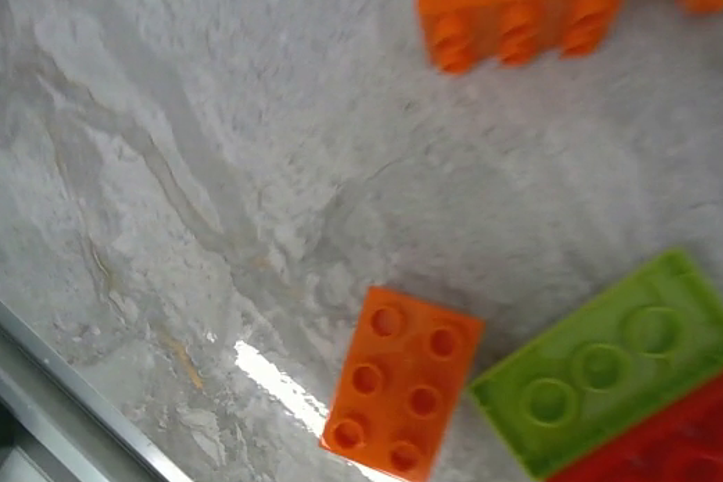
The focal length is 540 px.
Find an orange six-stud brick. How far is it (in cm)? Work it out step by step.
Location: (403, 386)
Edges: (369, 465), (428, 304)
Apparent size = sqrt((428 - 369)**2 + (465 - 304)**2) = 171 px
Real size ~ 4.7 cm
Distance from the camera = focal length * real size / apparent size = 540 * 4.7 / 171 = 14.8 cm
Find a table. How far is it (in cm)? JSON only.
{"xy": [175, 145], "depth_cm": 17.9}
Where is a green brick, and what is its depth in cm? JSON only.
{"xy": [611, 361], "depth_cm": 13.9}
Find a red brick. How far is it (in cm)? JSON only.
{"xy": [675, 463], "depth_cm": 12.8}
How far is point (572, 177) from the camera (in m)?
0.15
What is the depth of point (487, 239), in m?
0.16
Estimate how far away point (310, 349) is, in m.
0.17
